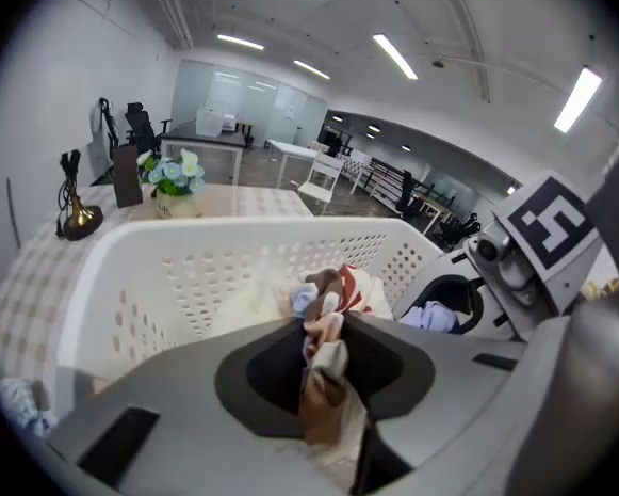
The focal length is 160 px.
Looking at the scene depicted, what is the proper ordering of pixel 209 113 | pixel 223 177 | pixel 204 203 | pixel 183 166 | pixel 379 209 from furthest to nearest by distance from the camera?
1. pixel 379 209
2. pixel 223 177
3. pixel 209 113
4. pixel 204 203
5. pixel 183 166

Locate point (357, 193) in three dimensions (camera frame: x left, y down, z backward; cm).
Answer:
(-123.6, -140.1, -387.1)

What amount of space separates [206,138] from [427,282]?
184.0 cm

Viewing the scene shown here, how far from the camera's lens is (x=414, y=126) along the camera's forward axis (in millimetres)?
2808

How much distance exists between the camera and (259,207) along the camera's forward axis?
0.546m

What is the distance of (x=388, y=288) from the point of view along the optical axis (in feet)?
0.926

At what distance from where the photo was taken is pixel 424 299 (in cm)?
12.5

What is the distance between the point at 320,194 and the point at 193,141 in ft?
4.562

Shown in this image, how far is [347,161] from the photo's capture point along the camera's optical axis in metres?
3.506

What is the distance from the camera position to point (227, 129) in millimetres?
1619

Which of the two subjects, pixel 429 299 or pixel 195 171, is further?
pixel 195 171

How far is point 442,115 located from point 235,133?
14.061 feet

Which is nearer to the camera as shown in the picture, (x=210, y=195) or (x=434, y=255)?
(x=434, y=255)

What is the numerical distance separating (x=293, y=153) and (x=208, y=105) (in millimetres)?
4419

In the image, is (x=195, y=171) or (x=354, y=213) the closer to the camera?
(x=195, y=171)

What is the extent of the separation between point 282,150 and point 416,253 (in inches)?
74.32

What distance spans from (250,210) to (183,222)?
438 mm

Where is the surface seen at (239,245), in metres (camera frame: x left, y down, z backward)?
(0.064, -0.001, -0.141)

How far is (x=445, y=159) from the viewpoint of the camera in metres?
3.288

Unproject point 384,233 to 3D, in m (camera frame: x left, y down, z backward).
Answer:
(-0.121, -0.023, -0.244)

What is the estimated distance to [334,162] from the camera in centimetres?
179.6

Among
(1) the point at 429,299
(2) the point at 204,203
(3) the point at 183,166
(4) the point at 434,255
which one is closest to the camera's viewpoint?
(1) the point at 429,299

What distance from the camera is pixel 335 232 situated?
0.187 m
